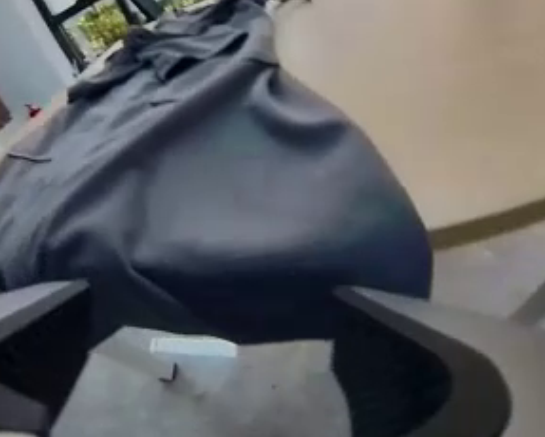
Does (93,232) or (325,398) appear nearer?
(93,232)

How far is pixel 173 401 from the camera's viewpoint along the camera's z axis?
0.962 metres

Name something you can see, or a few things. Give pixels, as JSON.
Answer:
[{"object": "hem", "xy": [185, 173]}]

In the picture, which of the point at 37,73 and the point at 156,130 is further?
the point at 37,73

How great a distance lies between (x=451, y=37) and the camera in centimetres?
21.2

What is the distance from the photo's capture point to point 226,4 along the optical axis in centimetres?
39.4

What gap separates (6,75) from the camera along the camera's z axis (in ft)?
6.610

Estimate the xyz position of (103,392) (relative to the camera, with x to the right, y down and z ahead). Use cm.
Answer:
(-64.2, 75.5, 100.9)

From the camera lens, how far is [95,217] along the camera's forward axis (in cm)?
11.8

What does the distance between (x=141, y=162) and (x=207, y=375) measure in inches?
42.14

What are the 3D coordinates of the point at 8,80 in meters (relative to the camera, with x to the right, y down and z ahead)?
(-2.922, -1.401, 2.067)

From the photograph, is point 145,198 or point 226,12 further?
point 226,12

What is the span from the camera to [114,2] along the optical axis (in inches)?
74.42

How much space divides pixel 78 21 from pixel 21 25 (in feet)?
1.951

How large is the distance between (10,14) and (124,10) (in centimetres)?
121.6

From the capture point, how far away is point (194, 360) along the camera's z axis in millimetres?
1048

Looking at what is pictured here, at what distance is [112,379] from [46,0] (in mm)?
3287

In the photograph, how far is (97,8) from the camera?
1.905m
